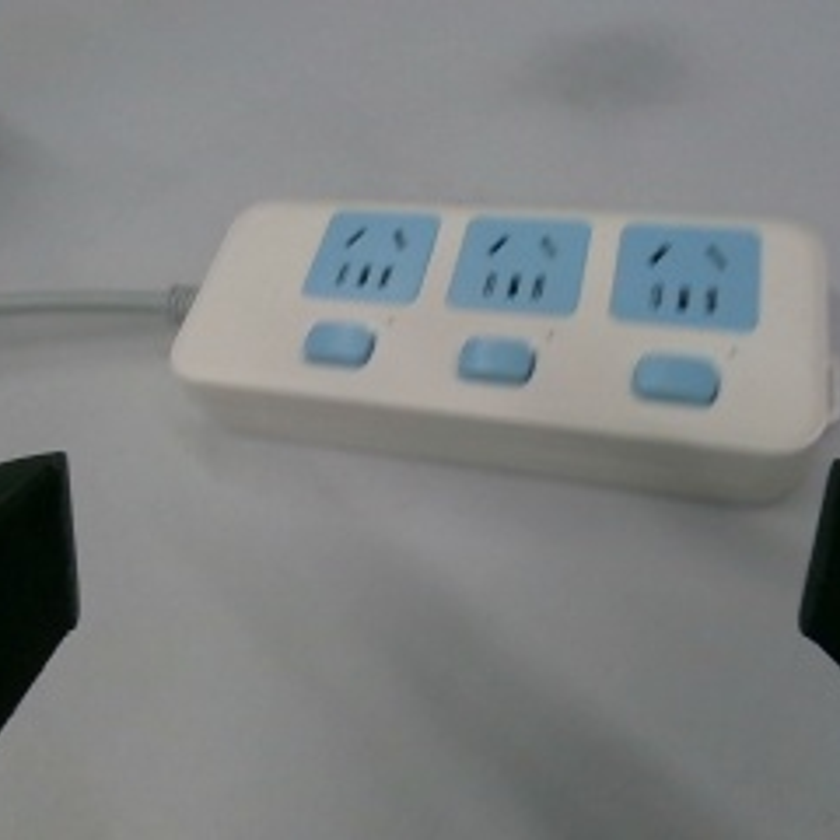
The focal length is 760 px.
1. length the power strip please
About 17 centimetres
2. Distance of the small blue button at pixel (498, 358) from the lens?
About 19 centimetres
3. Depth reading at the power strip?
About 19 centimetres
